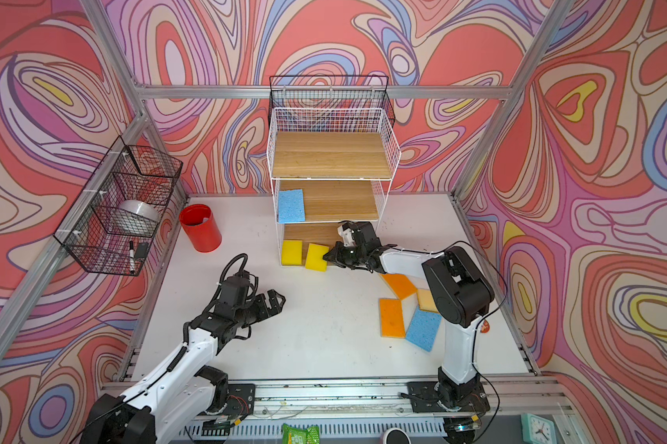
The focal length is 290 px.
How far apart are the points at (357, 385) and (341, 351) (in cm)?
9.7
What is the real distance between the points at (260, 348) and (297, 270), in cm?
27.7
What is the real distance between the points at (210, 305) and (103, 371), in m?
0.394
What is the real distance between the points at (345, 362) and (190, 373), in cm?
44.7
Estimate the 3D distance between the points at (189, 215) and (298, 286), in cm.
44.7
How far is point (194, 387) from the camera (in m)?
0.602
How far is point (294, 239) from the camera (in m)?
1.046
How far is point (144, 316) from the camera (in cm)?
93.7
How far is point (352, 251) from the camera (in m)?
0.867
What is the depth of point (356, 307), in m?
0.915
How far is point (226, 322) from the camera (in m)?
0.614
